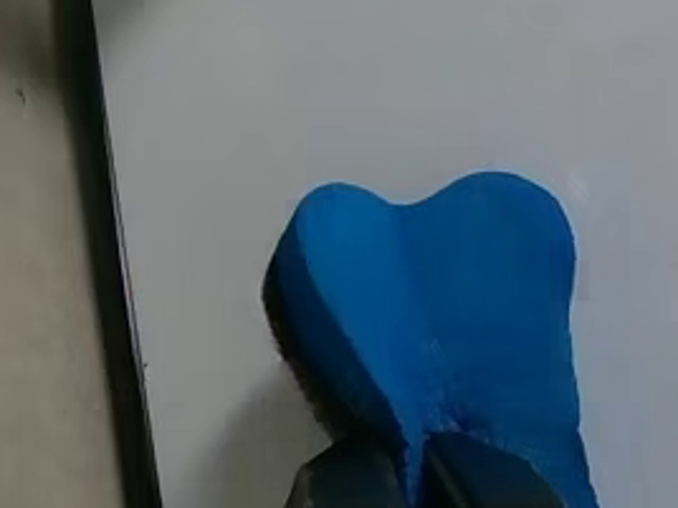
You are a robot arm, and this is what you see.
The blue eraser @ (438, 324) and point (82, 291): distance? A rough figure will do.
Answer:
3 inches
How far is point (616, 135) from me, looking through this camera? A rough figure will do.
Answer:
5 inches
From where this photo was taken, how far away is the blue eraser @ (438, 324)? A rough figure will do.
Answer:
4 inches
